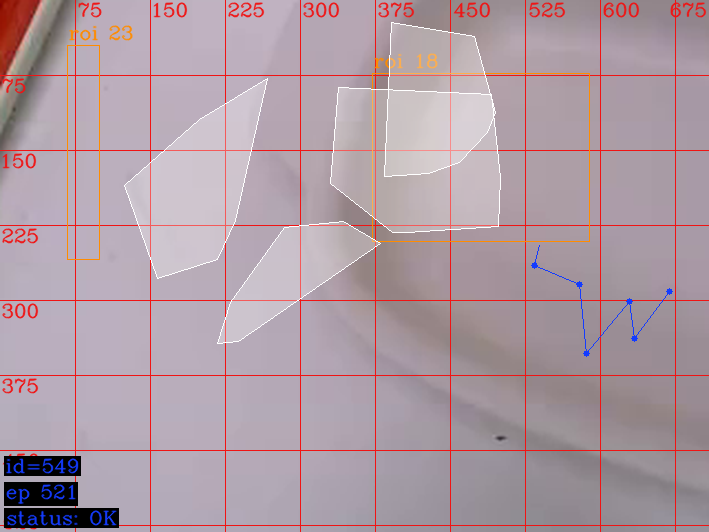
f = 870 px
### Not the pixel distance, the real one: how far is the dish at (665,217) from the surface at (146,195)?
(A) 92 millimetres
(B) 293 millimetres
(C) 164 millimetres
C

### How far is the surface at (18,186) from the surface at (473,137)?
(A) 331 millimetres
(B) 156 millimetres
B

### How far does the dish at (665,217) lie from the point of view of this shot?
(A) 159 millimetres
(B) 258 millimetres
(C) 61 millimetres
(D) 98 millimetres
B

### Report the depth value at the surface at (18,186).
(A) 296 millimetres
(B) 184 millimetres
A

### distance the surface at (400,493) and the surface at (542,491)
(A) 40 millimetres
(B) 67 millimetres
A

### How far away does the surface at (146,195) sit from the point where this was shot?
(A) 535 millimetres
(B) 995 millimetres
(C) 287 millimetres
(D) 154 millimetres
C

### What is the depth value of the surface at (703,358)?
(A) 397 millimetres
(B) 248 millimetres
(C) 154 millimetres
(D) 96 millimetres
B

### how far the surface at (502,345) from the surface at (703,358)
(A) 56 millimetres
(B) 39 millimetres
A

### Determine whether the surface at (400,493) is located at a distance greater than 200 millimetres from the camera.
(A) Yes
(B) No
A

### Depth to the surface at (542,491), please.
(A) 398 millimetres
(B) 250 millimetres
B

